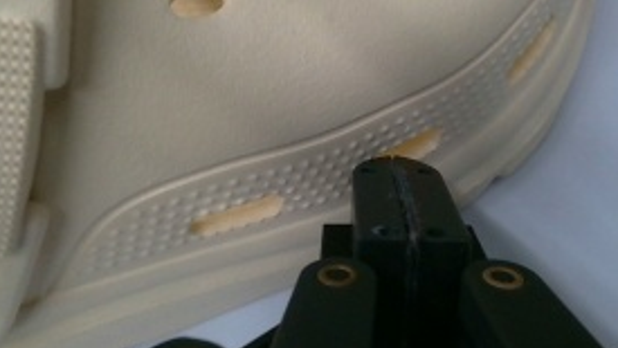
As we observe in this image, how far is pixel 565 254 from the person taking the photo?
134 mm

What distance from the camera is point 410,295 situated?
0.250ft

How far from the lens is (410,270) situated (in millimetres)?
75

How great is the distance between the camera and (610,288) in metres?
0.13

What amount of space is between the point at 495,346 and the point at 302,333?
0.92 inches

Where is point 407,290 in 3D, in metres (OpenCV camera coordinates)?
(0.016, 0.018, 0.076)

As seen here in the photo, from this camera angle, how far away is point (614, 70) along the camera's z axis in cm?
13.8

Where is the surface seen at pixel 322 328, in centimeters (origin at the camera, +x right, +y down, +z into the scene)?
(0.2, 1.9, 6.0)

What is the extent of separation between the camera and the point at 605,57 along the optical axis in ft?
0.46

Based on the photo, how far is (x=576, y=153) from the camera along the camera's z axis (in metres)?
0.14

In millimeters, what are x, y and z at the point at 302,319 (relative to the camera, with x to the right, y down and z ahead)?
(-1, 18, 62)

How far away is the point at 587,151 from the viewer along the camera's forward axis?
138mm

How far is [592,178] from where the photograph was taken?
0.14m
